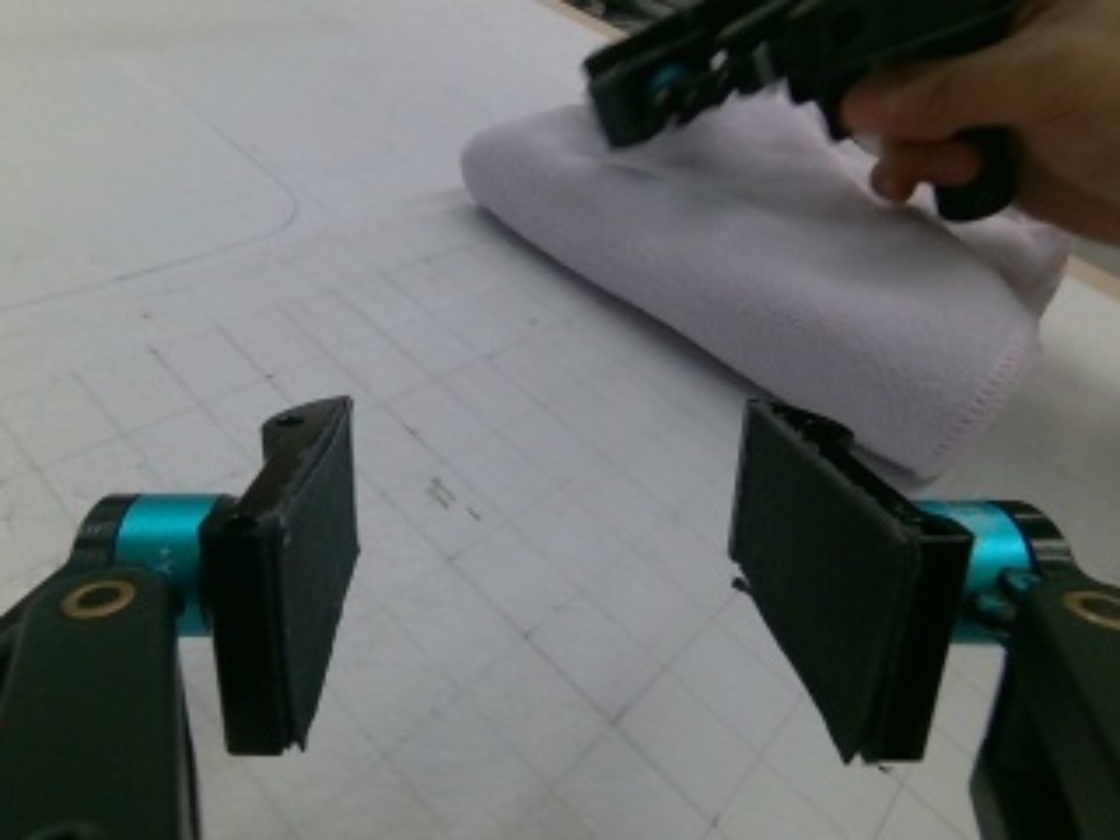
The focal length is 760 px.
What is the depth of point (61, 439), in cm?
17.0
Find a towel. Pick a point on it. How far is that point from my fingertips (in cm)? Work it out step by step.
Where the fingertips would meet: at (538, 470), depth ≈ 11.4 cm
Towel: at (785, 264), depth ≈ 23.3 cm
Ahead = object depth − fingertip depth = 23.3 − 11.4 = 11.9 cm
Right of the fingertips ≈ 8.6 cm
Down from the fingertips ≈ -5.5 cm
Total distance = √(ahead² + right² + down²) = √(11.9² + 8.6² + (-5.5)²) = 15.7 cm
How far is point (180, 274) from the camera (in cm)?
22.3
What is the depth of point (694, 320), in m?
0.245
